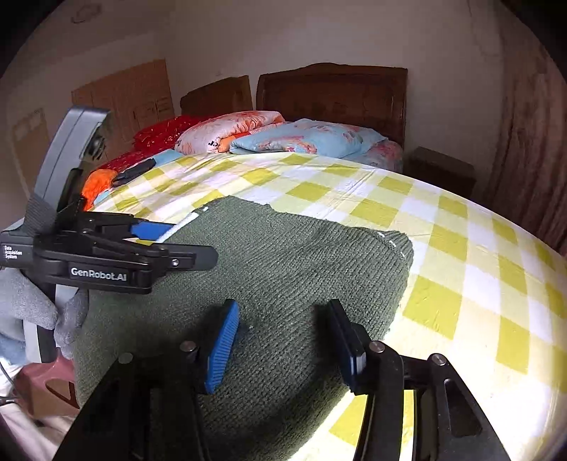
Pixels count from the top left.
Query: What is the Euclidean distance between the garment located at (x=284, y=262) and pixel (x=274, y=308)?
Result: 39 mm
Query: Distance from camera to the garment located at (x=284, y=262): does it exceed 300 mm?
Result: no
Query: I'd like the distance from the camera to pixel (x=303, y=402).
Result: 84 mm
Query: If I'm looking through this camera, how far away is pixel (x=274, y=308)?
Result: 125 mm
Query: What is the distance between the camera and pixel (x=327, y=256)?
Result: 153 mm
